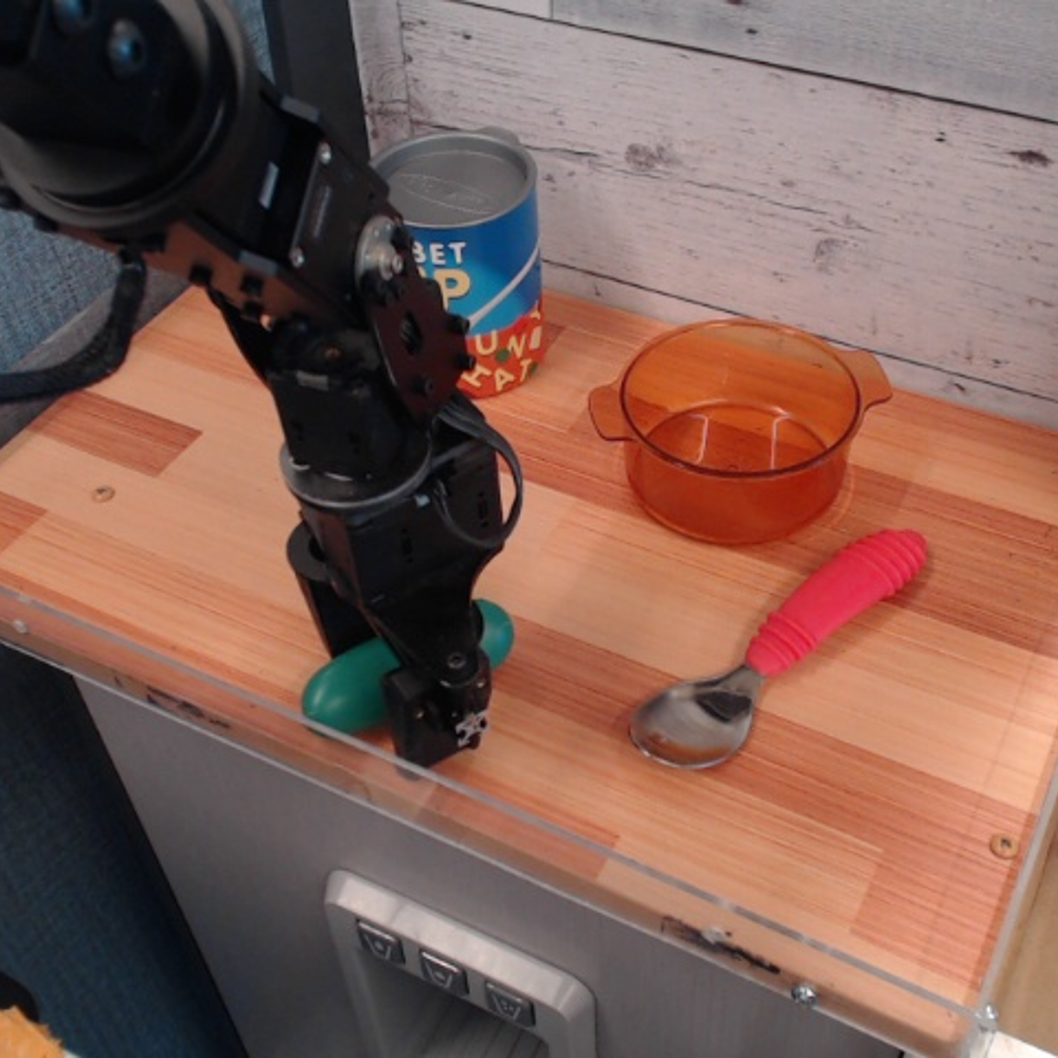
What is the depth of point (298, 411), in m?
0.333
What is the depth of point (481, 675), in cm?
38.0
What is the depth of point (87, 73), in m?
0.205
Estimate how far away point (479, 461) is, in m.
0.362
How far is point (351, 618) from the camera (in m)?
0.434
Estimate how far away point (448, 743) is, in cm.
40.8
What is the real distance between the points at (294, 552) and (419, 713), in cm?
7.3
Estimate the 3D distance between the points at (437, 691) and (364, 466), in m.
0.071
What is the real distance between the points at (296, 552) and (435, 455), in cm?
8.2
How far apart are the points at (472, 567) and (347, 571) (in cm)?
3.6
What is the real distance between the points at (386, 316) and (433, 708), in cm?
12.3
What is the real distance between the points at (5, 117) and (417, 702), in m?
0.195
